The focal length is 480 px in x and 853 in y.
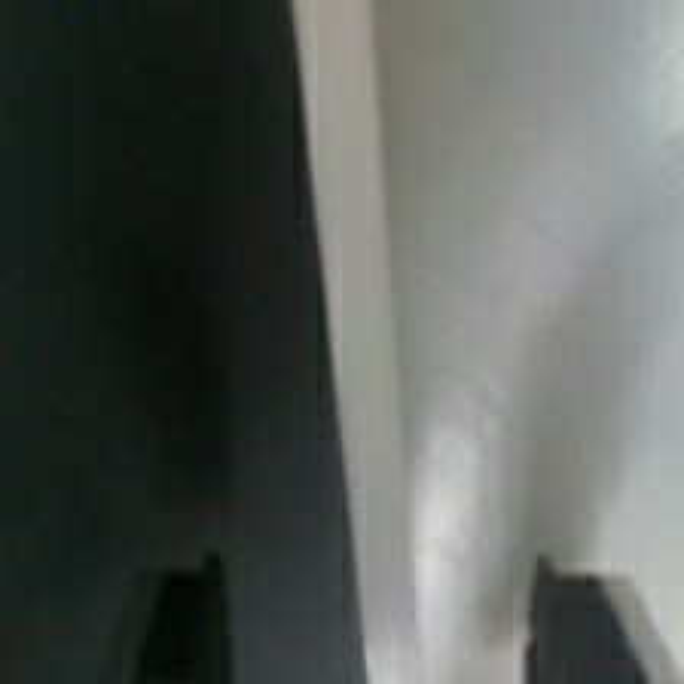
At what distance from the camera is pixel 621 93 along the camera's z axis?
3.09 inches

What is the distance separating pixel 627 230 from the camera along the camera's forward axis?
0.275 feet

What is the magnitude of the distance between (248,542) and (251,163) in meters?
0.042

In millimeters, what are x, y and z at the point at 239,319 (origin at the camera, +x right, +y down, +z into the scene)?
(-19, -2, 85)

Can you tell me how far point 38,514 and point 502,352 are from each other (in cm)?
8.7

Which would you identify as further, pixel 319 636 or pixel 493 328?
pixel 319 636

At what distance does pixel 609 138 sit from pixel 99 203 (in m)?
0.085

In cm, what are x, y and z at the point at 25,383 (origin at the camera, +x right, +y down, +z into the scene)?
(-5.8, 0.5, 8.7)

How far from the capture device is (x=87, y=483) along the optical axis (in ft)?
0.302

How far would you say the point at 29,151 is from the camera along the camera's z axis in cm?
7.7

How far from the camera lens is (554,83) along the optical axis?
78 mm

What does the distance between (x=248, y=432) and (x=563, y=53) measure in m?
0.065

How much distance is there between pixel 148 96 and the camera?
0.250 feet

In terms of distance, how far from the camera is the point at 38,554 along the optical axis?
0.095 metres

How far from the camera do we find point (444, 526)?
0.276 ft

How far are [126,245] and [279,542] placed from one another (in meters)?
0.042

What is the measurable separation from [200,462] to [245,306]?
0.067 feet

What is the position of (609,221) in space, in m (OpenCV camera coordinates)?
(0.045, -0.011, 0.084)

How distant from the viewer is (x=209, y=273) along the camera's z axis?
8.3cm
